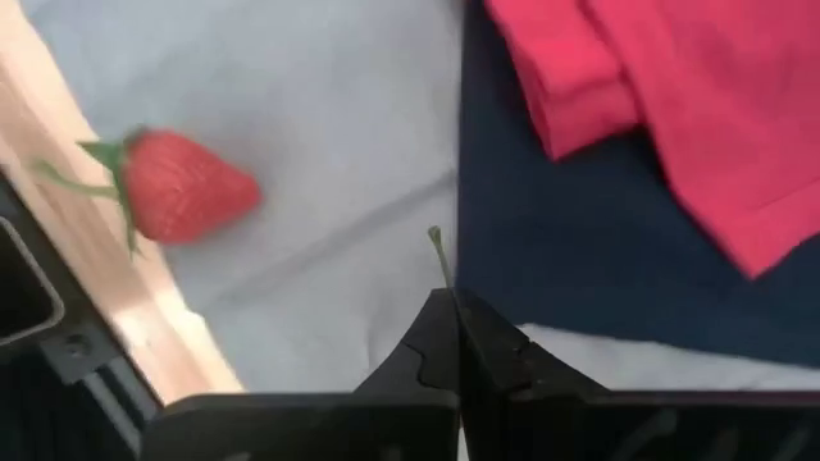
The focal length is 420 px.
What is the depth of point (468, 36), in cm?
11.5
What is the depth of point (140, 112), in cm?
13.1
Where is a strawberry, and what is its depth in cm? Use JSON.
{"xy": [181, 191], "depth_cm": 11.2}
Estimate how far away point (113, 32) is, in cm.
12.8
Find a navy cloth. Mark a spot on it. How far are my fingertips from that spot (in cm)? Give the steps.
Where the fingertips would meet: pixel (452, 305), depth ≈ 10.9 cm
Navy cloth: pixel (587, 256), depth ≈ 12.1 cm
Forward = object depth - fingertip depth = 12.1 - 10.9 = 1.2 cm
Right of the fingertips ≈ 4.1 cm
Down from the fingertips ≈ -1.2 cm
Straight-line distance = √(forward² + right² + down²) = √(1.2² + 4.1² + (-1.2)²) = 4.4 cm
